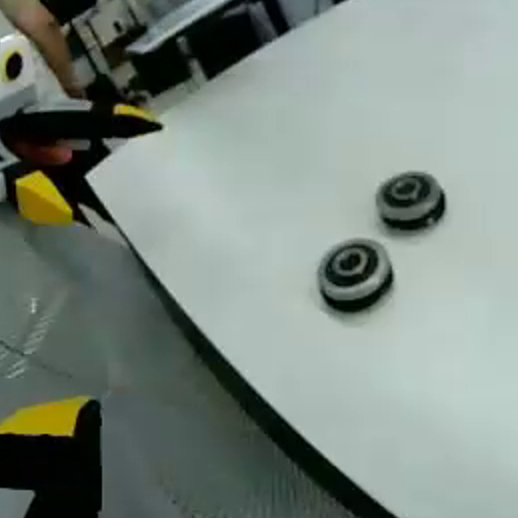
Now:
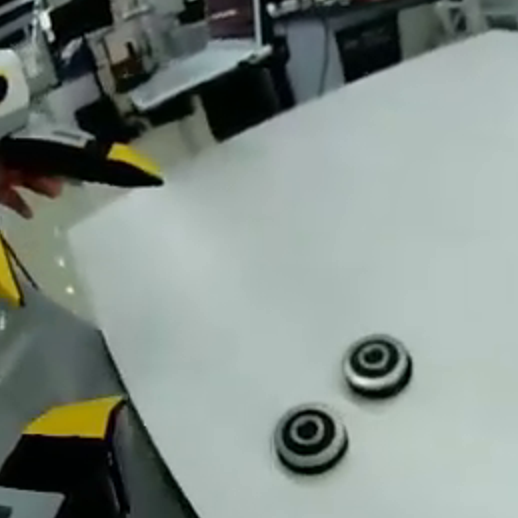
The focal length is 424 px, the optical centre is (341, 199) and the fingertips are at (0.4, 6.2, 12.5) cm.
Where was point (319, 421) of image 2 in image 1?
[361, 252]
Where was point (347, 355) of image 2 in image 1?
[380, 192]
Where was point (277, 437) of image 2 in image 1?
[319, 276]
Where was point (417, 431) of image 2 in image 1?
[454, 265]
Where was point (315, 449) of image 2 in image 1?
[360, 279]
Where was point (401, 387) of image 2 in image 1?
[435, 216]
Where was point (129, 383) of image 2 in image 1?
[160, 274]
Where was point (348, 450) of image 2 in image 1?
[392, 279]
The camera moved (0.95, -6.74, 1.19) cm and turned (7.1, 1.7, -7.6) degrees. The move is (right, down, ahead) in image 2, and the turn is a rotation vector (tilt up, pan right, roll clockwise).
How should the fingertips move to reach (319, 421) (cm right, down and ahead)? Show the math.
Match in image 1: (361, 252)
Lens distortion: too large to triangulate
Depth ~ 21.6 cm
Right of the camera ~ -1.3 cm
Down from the camera ~ 12.5 cm
From the fingertips = (right, down, depth) - fingertips = (-1.3, 12.5, 21.6) - (0.4, 6.2, 12.5) = (-1.7, 6.3, 9.1) cm
Would the fingertips close on that exact spot? no
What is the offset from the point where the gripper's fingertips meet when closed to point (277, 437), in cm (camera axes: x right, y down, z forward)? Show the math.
Match in image 1: (319, 276)
Lens distortion: too large to triangulate
Depth ~ 21.4 cm
Right of the camera ~ -3.7 cm
Down from the camera ~ 13.6 cm
From the fingertips = (right, down, depth) - fingertips = (-3.7, 13.6, 21.4) - (0.4, 6.2, 12.5) = (-4.1, 7.4, 8.9) cm
Would the fingertips close on that exact spot? no
